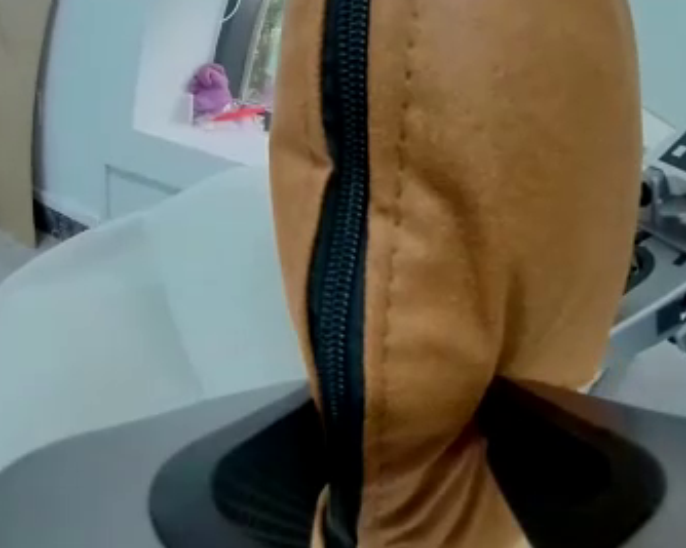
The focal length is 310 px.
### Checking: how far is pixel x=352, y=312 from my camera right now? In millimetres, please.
73 mm

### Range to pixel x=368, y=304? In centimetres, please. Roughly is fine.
7 cm

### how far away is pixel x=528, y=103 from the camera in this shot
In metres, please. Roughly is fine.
0.06 m

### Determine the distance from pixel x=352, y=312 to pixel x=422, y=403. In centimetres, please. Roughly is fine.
3 cm

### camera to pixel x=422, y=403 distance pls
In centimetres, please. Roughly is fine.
8 cm

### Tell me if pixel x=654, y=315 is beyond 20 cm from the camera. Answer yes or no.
No

